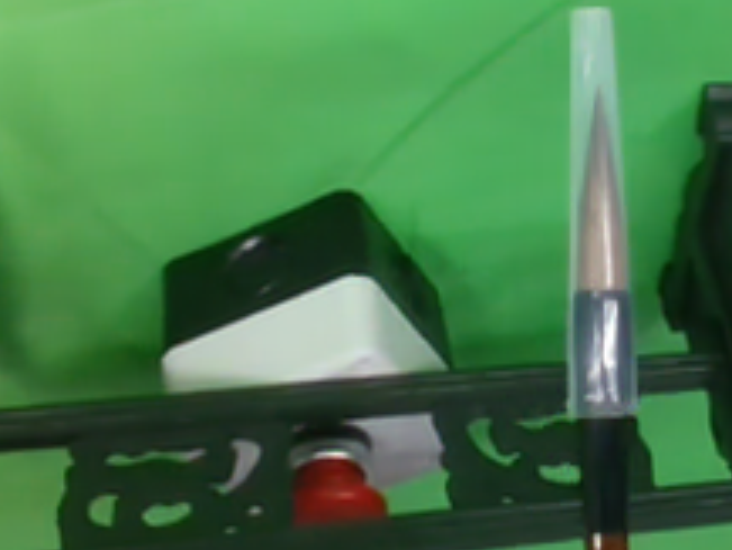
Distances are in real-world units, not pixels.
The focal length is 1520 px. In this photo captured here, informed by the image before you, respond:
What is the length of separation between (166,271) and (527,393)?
0.13 metres

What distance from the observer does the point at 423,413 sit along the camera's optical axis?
0.47 m

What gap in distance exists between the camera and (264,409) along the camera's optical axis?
1.495ft

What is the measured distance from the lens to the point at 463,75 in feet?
1.54

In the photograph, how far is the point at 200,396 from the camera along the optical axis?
458 mm

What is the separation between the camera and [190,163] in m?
0.48

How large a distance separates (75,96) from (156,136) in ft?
0.09

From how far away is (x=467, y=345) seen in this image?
0.57 metres

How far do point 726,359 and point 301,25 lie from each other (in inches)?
6.51

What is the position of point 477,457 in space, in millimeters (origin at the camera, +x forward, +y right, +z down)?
(448, 32, 53)

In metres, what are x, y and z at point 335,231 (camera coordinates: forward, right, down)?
(0.493, -0.009, -0.014)

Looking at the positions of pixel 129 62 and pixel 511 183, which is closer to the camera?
pixel 129 62

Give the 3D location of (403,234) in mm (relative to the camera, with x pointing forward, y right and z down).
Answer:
(521, 12, -14)

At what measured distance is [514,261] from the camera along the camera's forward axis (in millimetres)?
538

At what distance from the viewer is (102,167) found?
483 millimetres

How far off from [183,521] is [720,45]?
0.21m

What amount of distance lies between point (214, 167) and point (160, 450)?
9.1 cm

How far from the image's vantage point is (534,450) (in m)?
0.45

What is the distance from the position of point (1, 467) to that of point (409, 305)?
5.12 inches

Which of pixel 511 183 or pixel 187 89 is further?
pixel 511 183
